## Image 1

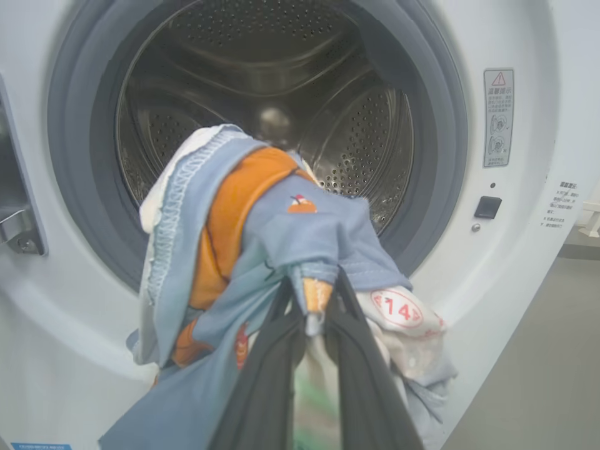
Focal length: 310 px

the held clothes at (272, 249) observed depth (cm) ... 9.1
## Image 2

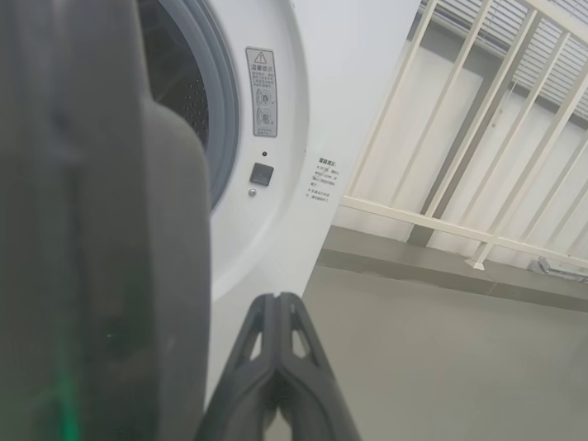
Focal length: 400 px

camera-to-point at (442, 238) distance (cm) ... 189.9
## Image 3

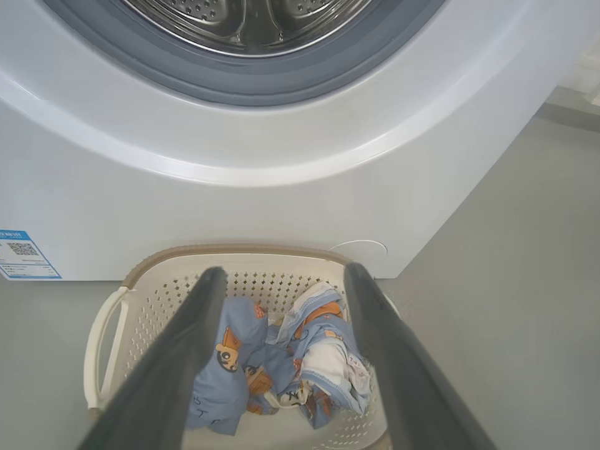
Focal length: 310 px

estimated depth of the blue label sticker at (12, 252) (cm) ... 35.4
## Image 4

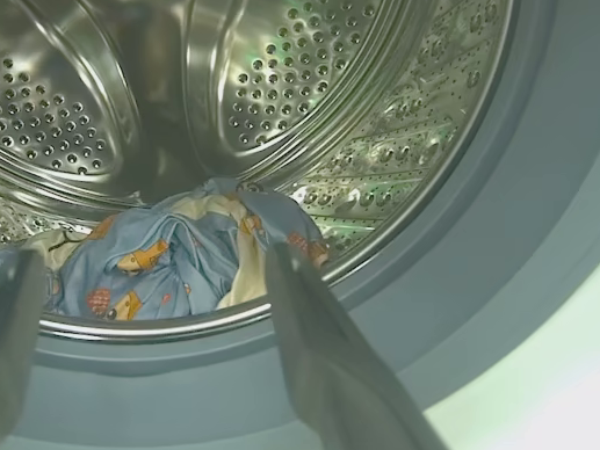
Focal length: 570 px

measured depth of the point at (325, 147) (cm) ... 52.7
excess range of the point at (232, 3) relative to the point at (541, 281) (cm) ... 24.9
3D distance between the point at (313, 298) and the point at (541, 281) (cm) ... 15.3
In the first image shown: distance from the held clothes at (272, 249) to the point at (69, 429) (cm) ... 41.8
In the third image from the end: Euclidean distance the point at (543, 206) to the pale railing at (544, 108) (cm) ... 44.2
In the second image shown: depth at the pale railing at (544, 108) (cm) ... 166.2
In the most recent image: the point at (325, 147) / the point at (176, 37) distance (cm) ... 16.4
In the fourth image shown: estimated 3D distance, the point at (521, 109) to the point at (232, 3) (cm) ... 32.3
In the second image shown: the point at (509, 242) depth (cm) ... 183.1
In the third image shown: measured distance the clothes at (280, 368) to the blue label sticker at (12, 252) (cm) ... 36.0
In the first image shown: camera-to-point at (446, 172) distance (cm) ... 26.5
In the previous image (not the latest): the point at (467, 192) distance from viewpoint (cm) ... 38.6
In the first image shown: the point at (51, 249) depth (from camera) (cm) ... 26.6
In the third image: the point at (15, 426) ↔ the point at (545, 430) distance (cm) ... 70.4
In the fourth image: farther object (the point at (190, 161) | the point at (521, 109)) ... point at (190, 161)
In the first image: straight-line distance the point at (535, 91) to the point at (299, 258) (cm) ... 27.3
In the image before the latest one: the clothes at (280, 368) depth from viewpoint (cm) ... 38.1
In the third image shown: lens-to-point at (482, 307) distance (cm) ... 56.5
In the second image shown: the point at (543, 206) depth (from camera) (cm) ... 183.8
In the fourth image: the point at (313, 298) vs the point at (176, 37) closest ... point at (313, 298)
